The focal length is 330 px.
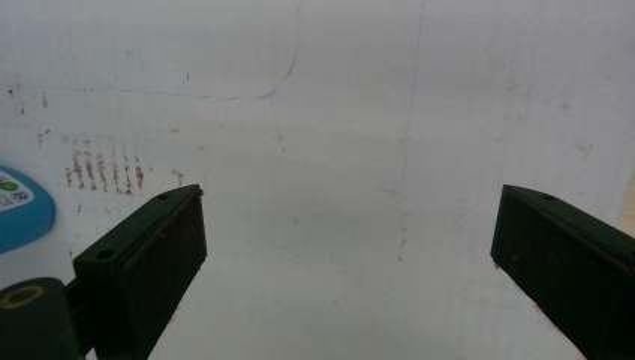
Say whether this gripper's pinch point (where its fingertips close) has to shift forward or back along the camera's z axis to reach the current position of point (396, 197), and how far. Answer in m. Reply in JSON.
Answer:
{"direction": "forward", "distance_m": 0.124}

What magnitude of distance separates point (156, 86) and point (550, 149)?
285mm

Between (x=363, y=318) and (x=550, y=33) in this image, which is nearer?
(x=550, y=33)

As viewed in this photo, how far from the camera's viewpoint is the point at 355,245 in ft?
0.826

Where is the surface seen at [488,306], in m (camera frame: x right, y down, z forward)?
(0.129, 0.095, 0.242)

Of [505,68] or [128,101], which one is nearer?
[505,68]

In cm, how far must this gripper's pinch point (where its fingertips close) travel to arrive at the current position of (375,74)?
13.6

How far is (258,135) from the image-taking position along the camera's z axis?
9.69 inches

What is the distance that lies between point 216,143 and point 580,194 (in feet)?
0.846

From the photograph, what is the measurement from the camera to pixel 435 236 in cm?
23.8

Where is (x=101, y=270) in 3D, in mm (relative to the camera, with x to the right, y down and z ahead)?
(-39, 17, 59)

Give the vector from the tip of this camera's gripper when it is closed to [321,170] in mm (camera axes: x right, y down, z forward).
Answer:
(-6, -14, 131)

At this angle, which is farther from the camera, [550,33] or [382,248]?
[382,248]

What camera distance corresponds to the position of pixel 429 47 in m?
0.209

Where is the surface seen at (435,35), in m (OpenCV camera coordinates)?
(0.075, -0.092, 0.207)

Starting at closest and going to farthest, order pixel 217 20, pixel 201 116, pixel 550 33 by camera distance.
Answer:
pixel 550 33 < pixel 217 20 < pixel 201 116

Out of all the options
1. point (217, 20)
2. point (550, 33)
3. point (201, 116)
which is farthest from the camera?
point (201, 116)

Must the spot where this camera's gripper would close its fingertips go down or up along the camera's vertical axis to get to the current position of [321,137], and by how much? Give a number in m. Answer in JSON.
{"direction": "up", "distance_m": 0.037}

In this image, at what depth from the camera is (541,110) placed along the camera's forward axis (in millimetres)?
205

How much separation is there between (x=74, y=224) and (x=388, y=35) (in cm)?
31.5

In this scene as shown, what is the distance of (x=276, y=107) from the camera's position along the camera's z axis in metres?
0.238

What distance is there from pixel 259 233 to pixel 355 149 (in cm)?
10.3

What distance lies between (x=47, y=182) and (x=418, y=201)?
32.3 cm

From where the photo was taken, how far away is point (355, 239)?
25.1 centimetres

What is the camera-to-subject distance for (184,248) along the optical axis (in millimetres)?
82

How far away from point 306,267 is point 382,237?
67 millimetres

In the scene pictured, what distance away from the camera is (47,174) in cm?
29.1
